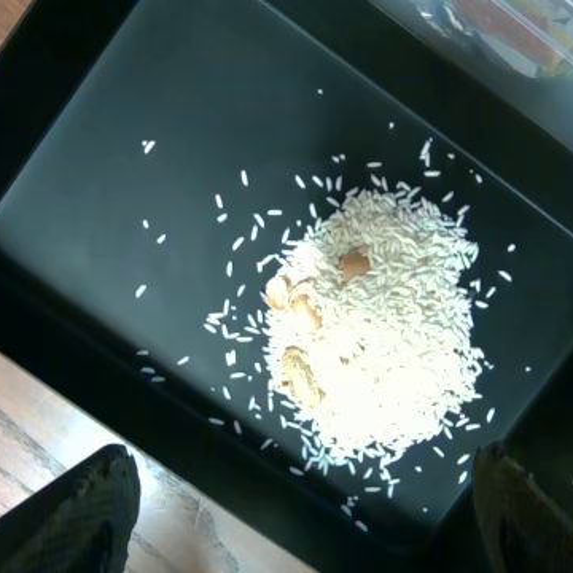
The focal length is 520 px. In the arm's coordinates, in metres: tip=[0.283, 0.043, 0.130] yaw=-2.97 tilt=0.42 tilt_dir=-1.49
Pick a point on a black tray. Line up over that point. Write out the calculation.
Black tray: pixel (23, 247)
Where the gripper would land: (286, 351)
Error right in the image: about -0.117 m
Error up in the image: about 0.045 m
Image right, in the arm's axes = (cos(yaw), sin(yaw)) = (cos(-2.97), sin(-2.97)) = (-0.985, -0.171)
Image up, in the arm's axes = (-sin(yaw), cos(yaw)) = (0.171, -0.985)
Move = error right * image right + error up * image up = -0.117 * (-0.985, -0.171) + 0.045 * (0.171, -0.985) = (0.123, -0.024) m
Goal = tip + move = (0.283, 0.043) + (0.123, -0.024) = (0.406, 0.019) m
Distance to move = sqrt(0.123^2 + (-0.024)^2) = 0.125 m
Lined up before moving (within 0.02 m)? 0.125 >= 0.02, so no
